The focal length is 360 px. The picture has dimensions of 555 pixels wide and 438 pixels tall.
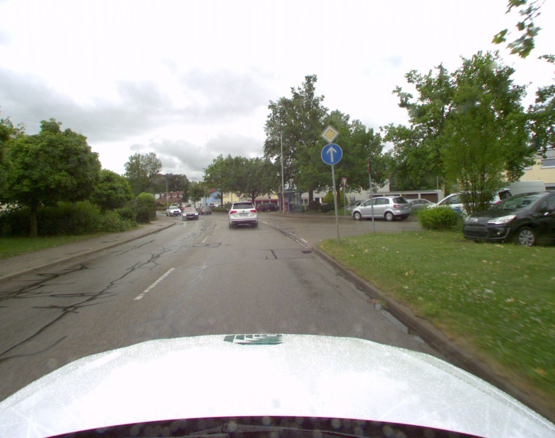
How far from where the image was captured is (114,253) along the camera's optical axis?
12.0 metres

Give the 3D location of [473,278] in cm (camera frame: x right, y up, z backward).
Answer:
(281, -83, -553)

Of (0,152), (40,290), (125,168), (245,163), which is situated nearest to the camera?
(40,290)

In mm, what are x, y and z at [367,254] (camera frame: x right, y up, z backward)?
(2008, -771, -8386)

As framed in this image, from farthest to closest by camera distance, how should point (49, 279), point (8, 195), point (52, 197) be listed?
point (52, 197) → point (8, 195) → point (49, 279)

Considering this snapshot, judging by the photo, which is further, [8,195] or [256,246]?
[8,195]

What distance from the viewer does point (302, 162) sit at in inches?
1311

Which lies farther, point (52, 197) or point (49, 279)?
point (52, 197)

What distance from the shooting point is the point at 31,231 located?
15744mm

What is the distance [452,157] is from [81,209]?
1754cm

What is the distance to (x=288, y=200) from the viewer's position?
4021cm

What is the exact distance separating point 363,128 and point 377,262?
89.4 feet

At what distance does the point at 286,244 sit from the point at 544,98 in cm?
1595

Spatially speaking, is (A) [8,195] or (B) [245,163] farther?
(B) [245,163]

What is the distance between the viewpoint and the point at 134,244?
14.6 m

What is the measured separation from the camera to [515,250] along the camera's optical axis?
774cm

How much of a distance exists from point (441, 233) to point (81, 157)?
14.6 m

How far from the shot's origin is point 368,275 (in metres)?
6.53

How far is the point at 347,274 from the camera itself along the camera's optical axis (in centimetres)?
714

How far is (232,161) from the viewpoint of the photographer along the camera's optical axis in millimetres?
58316

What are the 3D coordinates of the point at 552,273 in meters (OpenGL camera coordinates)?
(3.92, -0.76, -5.57)

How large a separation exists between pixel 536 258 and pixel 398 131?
21.9 m

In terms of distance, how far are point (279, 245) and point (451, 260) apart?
6069mm
